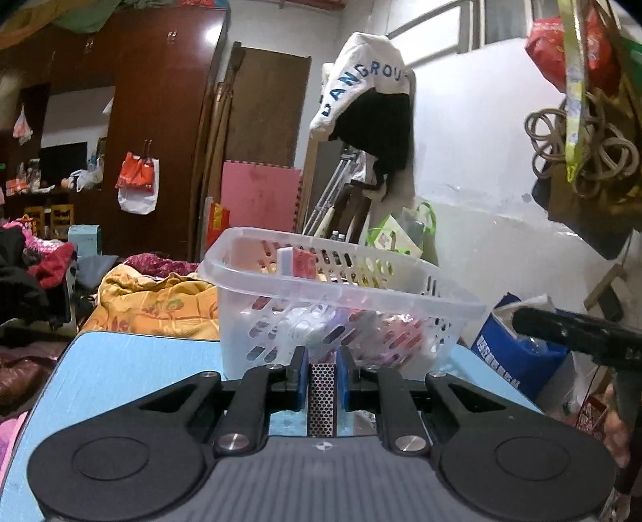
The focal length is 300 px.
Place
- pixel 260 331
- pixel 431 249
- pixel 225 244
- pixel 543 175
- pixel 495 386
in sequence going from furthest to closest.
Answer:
pixel 431 249, pixel 543 175, pixel 495 386, pixel 225 244, pixel 260 331

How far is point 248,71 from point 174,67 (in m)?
0.816

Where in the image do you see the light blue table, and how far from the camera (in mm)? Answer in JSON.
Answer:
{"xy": [120, 361], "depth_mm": 257}

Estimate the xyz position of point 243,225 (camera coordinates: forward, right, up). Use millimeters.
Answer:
(2637, -714, 552)

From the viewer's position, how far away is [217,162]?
232.7 cm

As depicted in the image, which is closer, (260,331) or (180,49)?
(260,331)

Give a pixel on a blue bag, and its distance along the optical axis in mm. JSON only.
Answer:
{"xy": [518, 353], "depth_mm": 572}

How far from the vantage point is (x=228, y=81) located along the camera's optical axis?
217.5 cm

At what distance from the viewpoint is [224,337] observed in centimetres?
25.9

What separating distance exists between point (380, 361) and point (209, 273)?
179 mm

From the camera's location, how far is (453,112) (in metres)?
0.970

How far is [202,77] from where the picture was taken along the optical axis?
5.649 feet

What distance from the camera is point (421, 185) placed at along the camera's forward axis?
1.194m

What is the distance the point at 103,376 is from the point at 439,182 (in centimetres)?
120.1

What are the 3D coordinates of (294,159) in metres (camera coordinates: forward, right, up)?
(2.693, -0.262, 1.208)

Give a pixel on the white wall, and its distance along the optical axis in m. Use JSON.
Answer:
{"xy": [482, 225], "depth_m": 0.878}

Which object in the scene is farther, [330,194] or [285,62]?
[285,62]

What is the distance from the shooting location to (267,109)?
2409mm

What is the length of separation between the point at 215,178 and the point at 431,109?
188.9 cm

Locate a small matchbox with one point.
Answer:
[321, 398]

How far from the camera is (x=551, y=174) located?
0.431 m

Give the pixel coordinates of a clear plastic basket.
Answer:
(333, 289)
